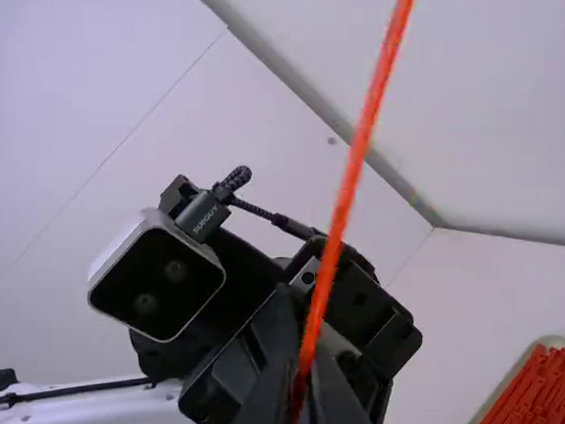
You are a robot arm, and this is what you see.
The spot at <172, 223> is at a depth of 6.6 inches.
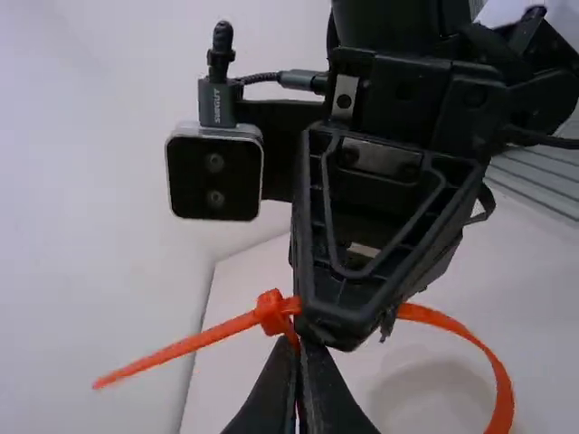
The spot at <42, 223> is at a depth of 17.9 inches.
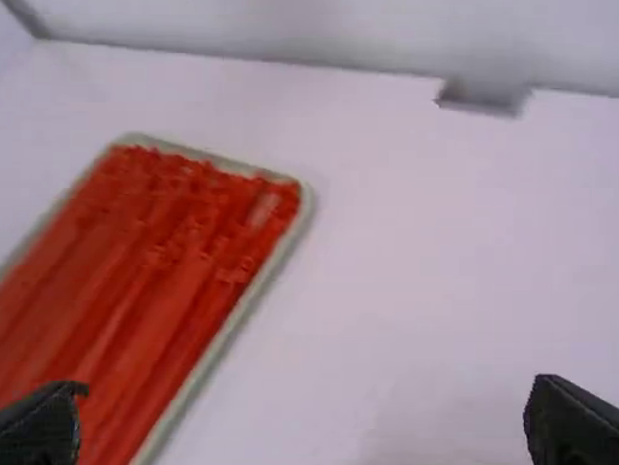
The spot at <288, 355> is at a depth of 11.6 inches.
